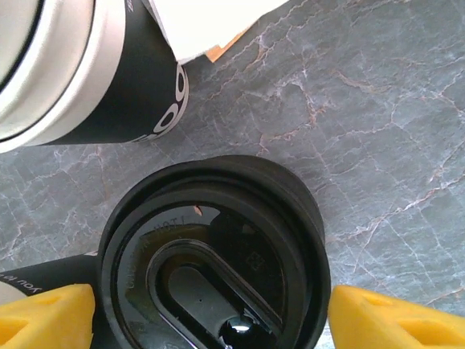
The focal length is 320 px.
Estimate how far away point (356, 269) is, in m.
0.170
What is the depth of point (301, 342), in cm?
10.9
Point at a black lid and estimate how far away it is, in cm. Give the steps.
Location: (216, 273)
Opposite edges: (101, 274), (326, 262)
Size in the image = √((326 − 101)² + (274 − 262)²) = 225 px
Real size ≈ 7.8 cm
Depth = focal length × real size ÷ size in the image = 320 × 7.8 ÷ 225 = 11.1 cm
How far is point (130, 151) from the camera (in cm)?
20.4
